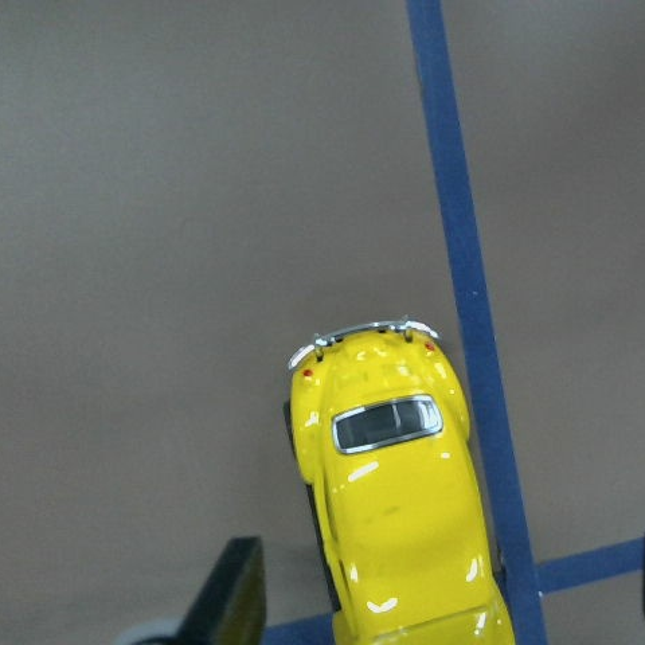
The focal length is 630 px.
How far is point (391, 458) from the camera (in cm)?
15.0
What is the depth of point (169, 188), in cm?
17.2
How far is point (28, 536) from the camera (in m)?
0.169
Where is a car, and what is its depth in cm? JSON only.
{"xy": [378, 413], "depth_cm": 15.3}
